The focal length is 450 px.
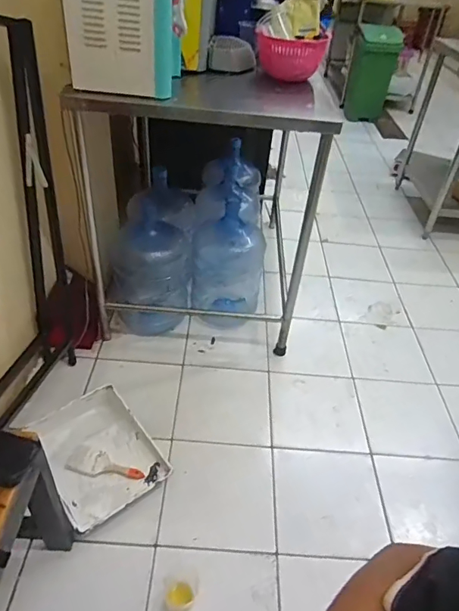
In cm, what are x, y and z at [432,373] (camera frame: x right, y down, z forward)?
(79.0, 26.6, 173.4)

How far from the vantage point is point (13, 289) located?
1.431 m

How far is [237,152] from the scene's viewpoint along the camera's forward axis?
219.1 centimetres

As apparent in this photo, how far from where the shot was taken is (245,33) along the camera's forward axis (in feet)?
5.620

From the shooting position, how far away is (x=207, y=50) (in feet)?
4.653

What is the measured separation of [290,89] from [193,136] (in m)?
0.741

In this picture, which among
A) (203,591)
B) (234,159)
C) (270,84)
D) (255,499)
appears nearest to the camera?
(203,591)

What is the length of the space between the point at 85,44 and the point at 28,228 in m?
0.573

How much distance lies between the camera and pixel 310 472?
1358mm

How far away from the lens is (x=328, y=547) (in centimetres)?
118.7

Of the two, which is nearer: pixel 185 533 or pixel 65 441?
pixel 185 533

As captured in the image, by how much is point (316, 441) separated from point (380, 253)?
1.398m

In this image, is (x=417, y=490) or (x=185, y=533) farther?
(x=417, y=490)

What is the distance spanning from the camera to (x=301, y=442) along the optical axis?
1439 millimetres

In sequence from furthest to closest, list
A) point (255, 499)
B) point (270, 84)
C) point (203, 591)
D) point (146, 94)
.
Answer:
point (270, 84), point (255, 499), point (146, 94), point (203, 591)

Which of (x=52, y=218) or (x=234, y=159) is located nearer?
(x=52, y=218)

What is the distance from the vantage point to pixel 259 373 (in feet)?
5.292

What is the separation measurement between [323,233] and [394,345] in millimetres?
910

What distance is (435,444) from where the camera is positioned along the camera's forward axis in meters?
1.480

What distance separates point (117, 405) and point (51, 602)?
0.541 metres

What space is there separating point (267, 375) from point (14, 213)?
3.261ft

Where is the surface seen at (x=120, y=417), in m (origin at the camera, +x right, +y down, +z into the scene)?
(-0.351, 0.358, 1.430)

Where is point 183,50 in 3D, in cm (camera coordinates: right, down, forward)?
(-13.9, -77.7, 135.7)
